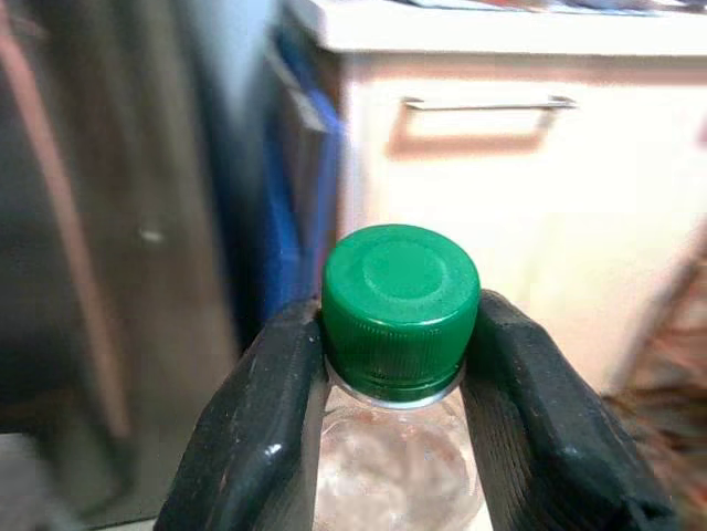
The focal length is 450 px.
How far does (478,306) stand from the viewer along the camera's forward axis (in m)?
0.084

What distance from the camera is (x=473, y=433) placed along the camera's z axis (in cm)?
8.7

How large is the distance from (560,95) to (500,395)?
0.558 m

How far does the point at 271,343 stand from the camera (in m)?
0.076

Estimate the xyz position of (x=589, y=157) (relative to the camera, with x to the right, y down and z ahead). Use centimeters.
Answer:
(30.5, -14.4, 59.4)

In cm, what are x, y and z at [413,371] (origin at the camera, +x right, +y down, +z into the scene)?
(0.9, 1.8, 7.7)

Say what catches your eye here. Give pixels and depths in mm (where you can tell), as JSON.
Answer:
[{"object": "green cap", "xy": [400, 310], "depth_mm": 73}, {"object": "clear plastic bottle", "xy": [392, 465]}]

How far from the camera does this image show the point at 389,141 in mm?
522

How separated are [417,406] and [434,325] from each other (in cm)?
1.9

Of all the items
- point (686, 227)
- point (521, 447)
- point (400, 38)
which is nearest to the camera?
point (521, 447)

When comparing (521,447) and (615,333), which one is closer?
(521,447)

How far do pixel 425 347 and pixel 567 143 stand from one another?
58.7 cm

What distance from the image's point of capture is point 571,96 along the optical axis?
0.536m

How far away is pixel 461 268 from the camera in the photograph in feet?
0.266

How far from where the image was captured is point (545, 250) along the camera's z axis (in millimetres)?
679

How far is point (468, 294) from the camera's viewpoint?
0.076 meters

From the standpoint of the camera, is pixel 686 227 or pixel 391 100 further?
pixel 686 227

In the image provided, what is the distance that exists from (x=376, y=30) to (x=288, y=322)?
1.437 feet
